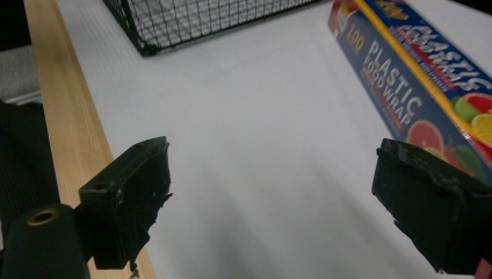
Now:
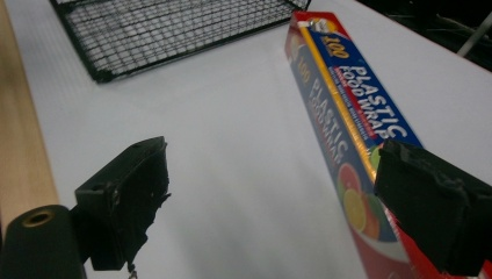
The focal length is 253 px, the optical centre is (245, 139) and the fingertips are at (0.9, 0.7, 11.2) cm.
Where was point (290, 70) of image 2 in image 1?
[336, 43]
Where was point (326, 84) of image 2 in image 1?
[388, 42]
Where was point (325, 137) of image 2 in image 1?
[387, 101]
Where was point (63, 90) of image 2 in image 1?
[110, 63]
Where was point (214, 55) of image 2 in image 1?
[256, 30]
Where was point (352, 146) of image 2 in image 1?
[430, 99]
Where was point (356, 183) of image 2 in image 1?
[437, 138]
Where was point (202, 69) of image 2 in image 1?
[247, 43]
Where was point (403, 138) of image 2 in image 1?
[488, 91]
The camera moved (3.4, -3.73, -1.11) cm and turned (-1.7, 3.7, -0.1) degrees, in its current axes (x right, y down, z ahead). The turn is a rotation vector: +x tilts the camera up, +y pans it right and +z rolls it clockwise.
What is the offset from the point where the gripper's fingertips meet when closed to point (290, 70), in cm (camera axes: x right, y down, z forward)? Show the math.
In image 1: (336, 43)
Lens distortion: small
Without the rotation = (336, 43) rotated by (1.7, -3.7, 0.1) degrees = (319, 37)
Disparity in y = 37 - 70 = -33 px
Pixels from centre = 37 - 139 = -102 px
Depth = (focal length * move down - pixels from centre * move ahead) / disparity = (253 * (-3.73) - (-102) * (-1.11)) / (-33) = (-943.69 - 113.22) / (-33) = -1056.91 / (-33) = 32.0 cm
Right of the camera = (x - centre x) * depth / focal length = (290 - 245) * 32.0 / 253 = 5.7 cm
Down from the camera = (y - centre y) * depth / focal length = (70 - 139) * 32.0 / 253 = -8.7 cm
Offset = (right, down, depth) - fingertips = (5.7, -8.7, 32.0) - (0.9, 0.7, 11.2) = (4.8, -9.4, 20.8) cm
Is that point where the fingertips would close? no
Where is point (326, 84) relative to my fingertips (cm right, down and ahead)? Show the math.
In image 1: (388, 42)
Lens distortion: small
Without the rotation = (388, 42) rotated by (1.7, -3.7, 0.1) degrees = (369, 37)
Disparity in y = 37 - 84 = -47 px
Pixels from centre = 37 - 139 = -102 px
Depth = (focal length * move down - pixels from centre * move ahead) / disparity = (253 * (-3.73) - (-102) * (-1.11)) / (-47) = (-943.69 - 113.22) / (-47) = -1056.91 / (-47) = 22.5 cm
Right of the camera = (x - centre x) * depth / focal length = (326 - 245) * 22.5 / 253 = 7.2 cm
Down from the camera = (y - centre y) * depth / focal length = (84 - 139) * 22.5 / 253 = -4.9 cm
Offset = (right, down, depth) - fingertips = (7.2, -4.9, 22.5) - (0.9, 0.7, 11.2) = (6.3, -5.6, 11.3) cm
Is that point where the fingertips would close? no
